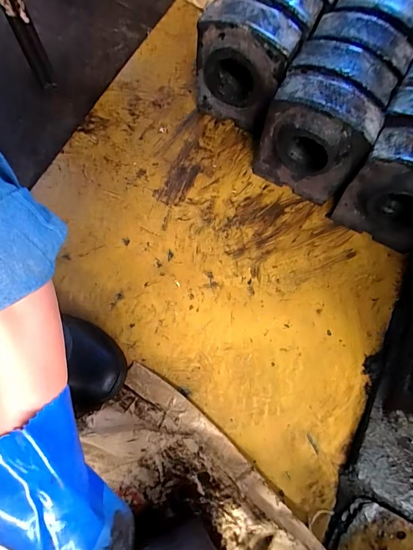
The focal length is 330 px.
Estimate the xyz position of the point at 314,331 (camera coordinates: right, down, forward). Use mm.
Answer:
(178, 93, 536)

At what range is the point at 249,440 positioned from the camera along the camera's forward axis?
0.489 meters

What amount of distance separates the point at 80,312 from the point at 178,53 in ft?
1.930

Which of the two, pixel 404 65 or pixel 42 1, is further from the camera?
pixel 42 1

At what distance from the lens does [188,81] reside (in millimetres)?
676

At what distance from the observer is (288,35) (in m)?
0.475

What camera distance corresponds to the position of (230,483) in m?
0.449

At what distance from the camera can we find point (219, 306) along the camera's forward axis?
54.8cm

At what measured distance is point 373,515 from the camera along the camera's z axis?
0.460m

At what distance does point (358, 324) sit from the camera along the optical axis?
0.540 metres

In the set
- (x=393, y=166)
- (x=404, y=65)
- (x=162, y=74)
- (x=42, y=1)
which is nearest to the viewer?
(x=393, y=166)

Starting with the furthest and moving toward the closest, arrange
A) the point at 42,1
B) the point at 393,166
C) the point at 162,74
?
the point at 42,1 → the point at 162,74 → the point at 393,166

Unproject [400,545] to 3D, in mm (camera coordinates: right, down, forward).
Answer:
(269, 375, 452)

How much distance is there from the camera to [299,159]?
56.8 cm

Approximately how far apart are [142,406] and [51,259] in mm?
330

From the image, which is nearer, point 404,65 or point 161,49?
point 404,65

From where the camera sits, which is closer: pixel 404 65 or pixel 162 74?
pixel 404 65

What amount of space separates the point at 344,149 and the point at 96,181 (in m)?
0.432

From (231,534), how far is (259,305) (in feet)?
1.061

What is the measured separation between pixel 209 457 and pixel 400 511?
0.277 m

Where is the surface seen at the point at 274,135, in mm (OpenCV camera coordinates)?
(107, -219, 511)

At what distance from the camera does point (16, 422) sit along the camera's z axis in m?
0.236

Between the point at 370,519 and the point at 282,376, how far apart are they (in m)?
0.221
